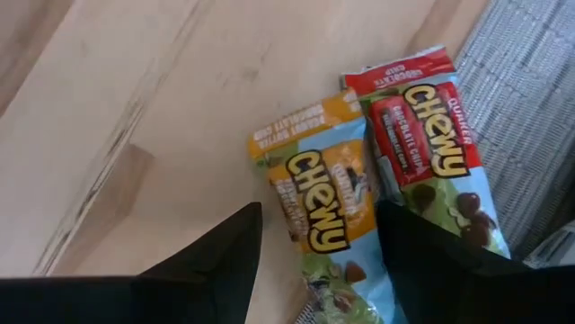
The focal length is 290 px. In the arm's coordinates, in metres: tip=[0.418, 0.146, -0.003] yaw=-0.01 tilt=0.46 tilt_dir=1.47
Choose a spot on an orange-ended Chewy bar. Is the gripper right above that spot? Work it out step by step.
Orange-ended Chewy bar: at (319, 211)
Going straight down, the gripper lands at: (320, 212)
Gap right in the image ≈ -0.003 m
Gap up in the image ≈ 0.001 m
Image right, in the arm's axes = (cos(yaw), sin(yaw)) = (cos(-0.01), sin(-0.01)) = (1.000, -0.010)
Image up, in the arm's axes = (-sin(yaw), cos(yaw)) = (0.010, 1.000)
Move = gap right × image right + gap up × image up = -0.003 × (1.000, -0.010) + 0.001 × (0.010, 1.000) = (-0.003, 0.001) m
New position = tip + move = (0.418, 0.146) + (-0.003, 0.001) = (0.415, 0.147) m
Length of the move = √((-0.003)² + 0.001²) = 0.003 m
Lined up (within 0.02 m)? 0.003 < 0.02, so yes
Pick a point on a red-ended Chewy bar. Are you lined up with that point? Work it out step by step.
Red-ended Chewy bar: at (431, 162)
Going straight down, the gripper lands at: (320, 212)
Gap right in the image ≈ 0.032 m
Gap up in the image ≈ 0.016 m
Image right, in the arm's axes = (cos(yaw), sin(yaw)) = (cos(-0.01), sin(-0.01)) = (1.000, -0.010)
Image up, in the arm's axes = (-sin(yaw), cos(yaw)) = (0.010, 1.000)
Move = gap right × image right + gap up × image up = 0.032 × (1.000, -0.010) + 0.016 × (0.010, 1.000) = (0.032, 0.016) m
New position = tip + move = (0.418, 0.146) + (0.032, 0.016) = (0.450, 0.162) m
Length of the move = √(0.032² + 0.016²) = 0.036 m
Lined up (within 0.02 m)? 0.036 ≥ 0.02, so no
